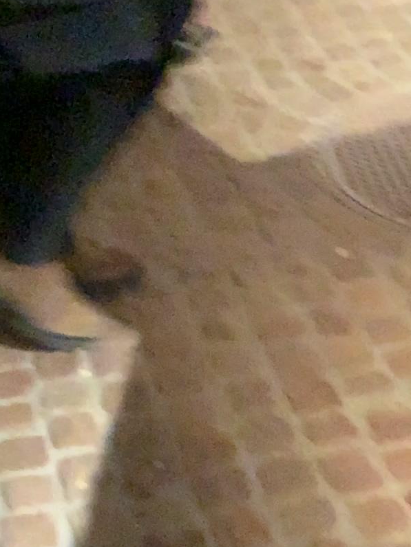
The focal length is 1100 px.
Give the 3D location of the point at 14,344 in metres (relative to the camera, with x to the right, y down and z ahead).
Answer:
(-0.36, 0.13, 2.09)

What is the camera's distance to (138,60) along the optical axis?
1.65 meters

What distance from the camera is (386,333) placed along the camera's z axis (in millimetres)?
2161

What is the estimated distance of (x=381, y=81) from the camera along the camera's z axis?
10.1ft

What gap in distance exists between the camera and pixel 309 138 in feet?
9.19

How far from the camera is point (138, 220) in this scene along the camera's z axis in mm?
2442

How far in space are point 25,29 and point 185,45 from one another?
240 mm

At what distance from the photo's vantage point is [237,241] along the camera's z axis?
7.90ft

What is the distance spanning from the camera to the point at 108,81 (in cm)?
170

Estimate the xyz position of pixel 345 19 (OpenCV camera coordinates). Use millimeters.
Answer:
(415, -750, 3383)

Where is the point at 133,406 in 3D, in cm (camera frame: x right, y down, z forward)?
(-13, 24, 197)

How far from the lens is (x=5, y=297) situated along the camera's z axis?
84.5 inches

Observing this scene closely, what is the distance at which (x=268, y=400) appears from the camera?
199cm
